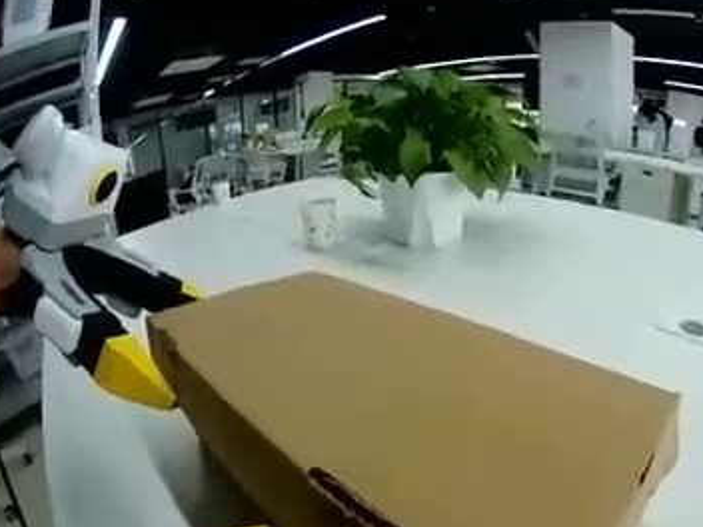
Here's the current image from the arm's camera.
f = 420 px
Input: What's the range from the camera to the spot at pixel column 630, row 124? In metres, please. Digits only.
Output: 4.349
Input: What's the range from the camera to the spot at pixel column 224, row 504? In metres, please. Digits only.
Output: 0.242
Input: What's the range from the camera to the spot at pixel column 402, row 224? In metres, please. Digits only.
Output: 0.719
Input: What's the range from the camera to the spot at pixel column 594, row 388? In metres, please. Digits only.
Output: 0.137
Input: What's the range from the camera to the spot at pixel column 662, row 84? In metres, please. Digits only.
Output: 4.739
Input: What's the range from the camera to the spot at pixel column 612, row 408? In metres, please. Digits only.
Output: 0.125
